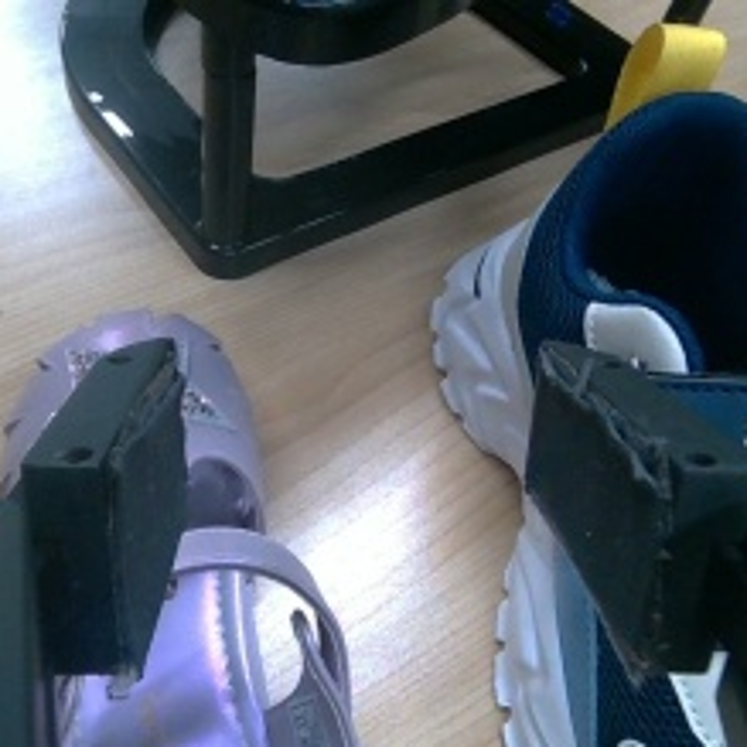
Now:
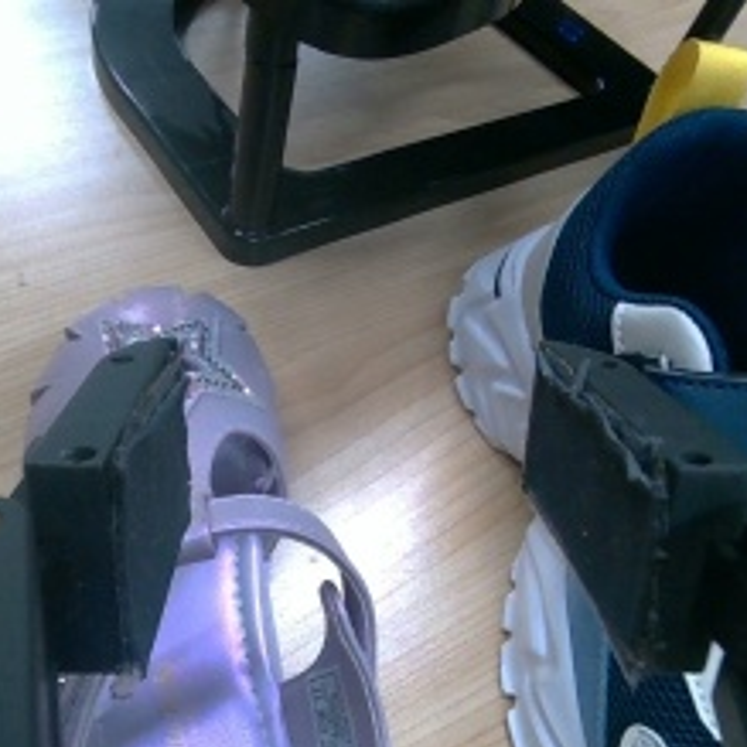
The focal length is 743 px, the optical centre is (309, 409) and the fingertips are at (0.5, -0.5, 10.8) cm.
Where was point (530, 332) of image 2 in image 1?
[510, 334]
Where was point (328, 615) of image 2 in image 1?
[300, 646]
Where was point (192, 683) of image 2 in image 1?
[176, 714]
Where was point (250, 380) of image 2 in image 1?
[222, 402]
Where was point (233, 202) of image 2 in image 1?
[206, 216]
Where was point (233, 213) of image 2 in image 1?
[207, 226]
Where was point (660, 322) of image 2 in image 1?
[631, 323]
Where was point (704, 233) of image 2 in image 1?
[682, 222]
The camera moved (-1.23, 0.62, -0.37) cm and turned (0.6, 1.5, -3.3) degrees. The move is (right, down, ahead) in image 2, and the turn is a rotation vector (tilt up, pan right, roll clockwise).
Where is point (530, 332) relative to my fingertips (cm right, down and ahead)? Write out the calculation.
Same point in image 1: (510, 334)
Lens distortion: small
With the camera's turn undone = (510, 334) rotated by (-0.6, -1.5, 3.3) degrees = (493, 353)
Shift in x = 493 - 530 = -37 px
Pixels from centre = 493 - 309 = 184 px
Depth = (focal length * move right - pixels from centre * move ahead) / shift = (743 * (-1.23) - 184 * (-0.37)) / (-37) = (-913.89 - (-68.08)) / (-37) = -845.81 / (-37) = 22.9 cm
Right of the camera = (x - centre x) * depth / focal length = (530 - 309) * 22.9 / 743 = 6.8 cm
Down from the camera = (y - centre y) * depth / focal length = (332 - 409) * 22.9 / 743 = -2.4 cm
From the fingertips = (right, down, depth) - fingertips = (6.8, -2.4, 22.9) - (0.5, -0.5, 10.8) = (6.3, -1.9, 12.1) cm
Would the fingertips close on that exact spot? no
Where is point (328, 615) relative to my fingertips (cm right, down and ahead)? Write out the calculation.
Same point in image 1: (300, 646)
Lens distortion: small
With the camera's turn undone = (300, 646) rotated by (-0.6, -1.5, 3.3) degrees = (267, 653)
Shift in x = 267 - 328 = -61 px
Pixels from centre = 267 - 309 = -42 px
Depth = (focal length * move right - pixels from centre * move ahead) / shift = (743 * (-1.23) - (-42) * (-0.37)) / (-61) = (-913.89 - 15.54) / (-61) = -929.43 / (-61) = 15.2 cm
Right of the camera = (x - centre x) * depth / focal length = (328 - 309) * 15.2 / 743 = 0.4 cm
Down from the camera = (y - centre y) * depth / focal length = (615 - 409) * 15.2 / 743 = 4.2 cm
From the fingertips = (right, down, depth) - fingertips = (0.4, 4.2, 15.2) - (0.5, -0.5, 10.8) = (-0.1, 4.7, 4.4) cm
Would the fingertips close on that exact spot? no
